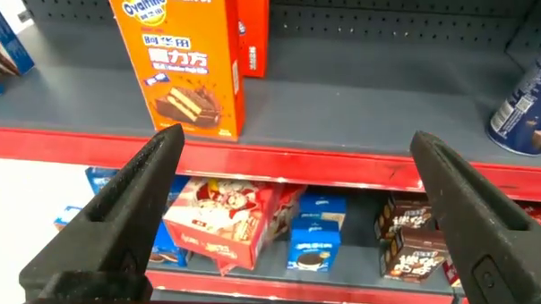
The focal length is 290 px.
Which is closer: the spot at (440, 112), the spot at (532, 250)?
spot at (532, 250)

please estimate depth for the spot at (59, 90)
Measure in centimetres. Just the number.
40.1

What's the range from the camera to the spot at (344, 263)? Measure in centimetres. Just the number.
66.2

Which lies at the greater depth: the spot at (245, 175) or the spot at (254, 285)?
spot at (254, 285)

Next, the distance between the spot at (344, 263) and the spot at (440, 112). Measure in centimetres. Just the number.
41.4

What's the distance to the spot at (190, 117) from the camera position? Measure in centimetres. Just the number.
31.4

